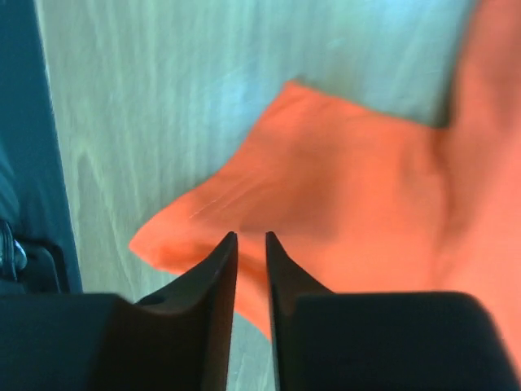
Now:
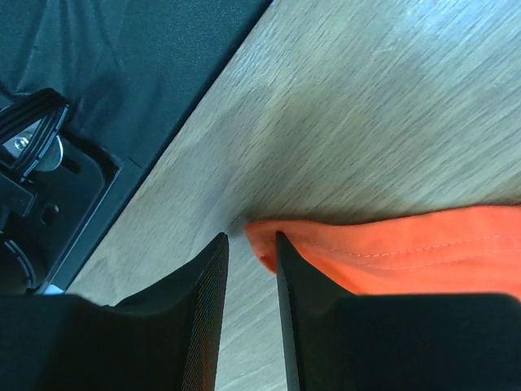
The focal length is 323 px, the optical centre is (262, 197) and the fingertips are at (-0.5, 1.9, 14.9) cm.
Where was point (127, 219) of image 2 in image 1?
[85, 277]
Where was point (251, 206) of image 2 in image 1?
[130, 229]
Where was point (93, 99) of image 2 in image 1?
[27, 211]
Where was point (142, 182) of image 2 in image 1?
[76, 248]
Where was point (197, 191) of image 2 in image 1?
[101, 237]
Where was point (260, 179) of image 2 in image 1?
[122, 210]
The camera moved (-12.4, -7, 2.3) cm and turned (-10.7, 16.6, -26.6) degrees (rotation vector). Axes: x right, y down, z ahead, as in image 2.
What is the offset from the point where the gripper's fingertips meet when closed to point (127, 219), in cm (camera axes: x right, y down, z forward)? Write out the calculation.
Same point in image 1: (85, 277)
Lens distortion: small
With the camera's turn undone = (85, 277) rotated by (10.7, -16.6, 26.6) degrees = (-69, 95)
Disparity in x = -69 - 127 = -196 px
Pixels from centre = -69 - 262 = -331 px
Depth = (focal length * move right - pixels from centre * move ahead) / disparity = (323 * (-12.4) - (-331) * 2.3) / (-196) = (-4005.2 - (-761.3)) / (-196) = -3243.9 / (-196) = 16.6 cm
Right of the camera = (x - centre x) * depth / focal length = (127 - 262) * 16.6 / 323 = -6.9 cm
Down from the camera = (y - centre y) * depth / focal length = (219 - 197) * 16.6 / 323 = 1.1 cm
From the fingertips = (right, down, depth) - fingertips = (-6.9, 1.1, 16.6) - (-0.5, 1.9, 14.9) = (-6.4, -0.8, 1.7) cm
Between the fingers? no
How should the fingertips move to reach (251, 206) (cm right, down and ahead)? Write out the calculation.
Same point in image 1: (130, 229)
Lens distortion: small
With the camera's turn undone = (130, 229) rotated by (10.7, -16.6, 26.6) degrees = (16, 70)
Disparity in x = 16 - 251 = -235 px
Pixels from centre = 16 - 262 = -246 px
Depth = (focal length * move right - pixels from centre * move ahead) / disparity = (323 * (-12.4) - (-246) * 2.3) / (-235) = (-4005.2 - (-565.8)) / (-235) = -3439.4 / (-235) = 14.6 cm
Right of the camera = (x - centre x) * depth / focal length = (251 - 262) * 14.6 / 323 = -0.5 cm
Down from the camera = (y - centre y) * depth / focal length = (206 - 197) * 14.6 / 323 = 0.4 cm
From the fingertips = (right, down, depth) - fingertips = (-0.5, 0.4, 14.6) - (-0.5, 1.9, 14.9) = (0.0, -1.5, -0.3) cm
Between the fingers? maybe
